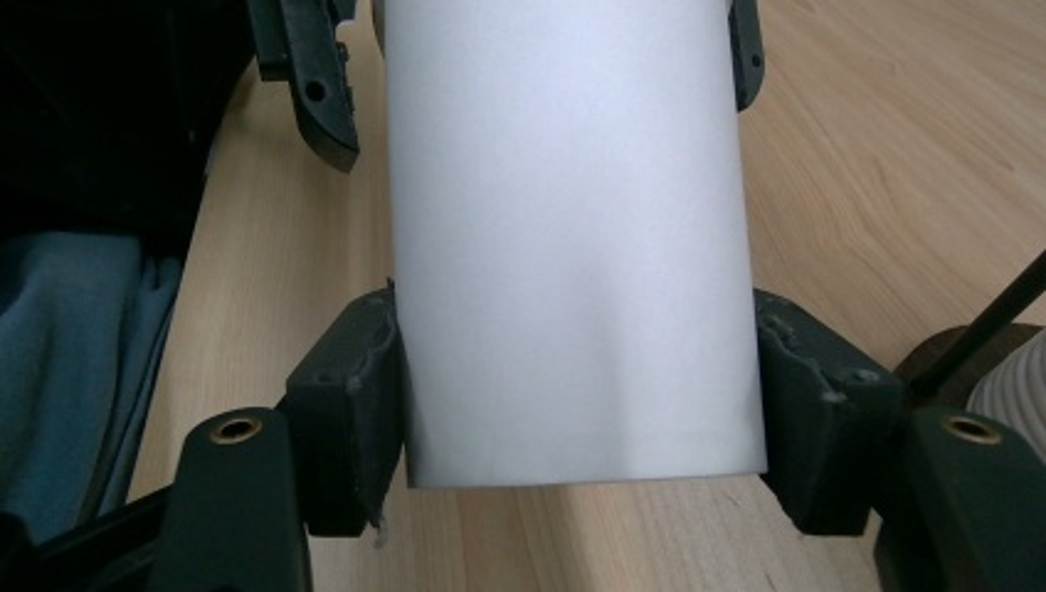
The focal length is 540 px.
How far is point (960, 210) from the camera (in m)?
0.250
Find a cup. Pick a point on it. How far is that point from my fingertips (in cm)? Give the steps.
Where the fingertips would meet: pixel (564, 326), depth ≈ 11.2 cm
Cup: pixel (568, 247), depth ≈ 7.3 cm
Forward = object depth - fingertip depth = 7.3 - 11.2 = -3.9 cm
Right of the fingertips ≈ -0.2 cm
Down from the fingertips ≈ -1.3 cm
Total distance = sqrt(forward^2 + right^2 + down^2) = sqrt((-3.9)^2 + (-0.2)^2 + (-1.3)^2) = 4.1 cm
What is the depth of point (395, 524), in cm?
18.0
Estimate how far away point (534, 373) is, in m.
0.072
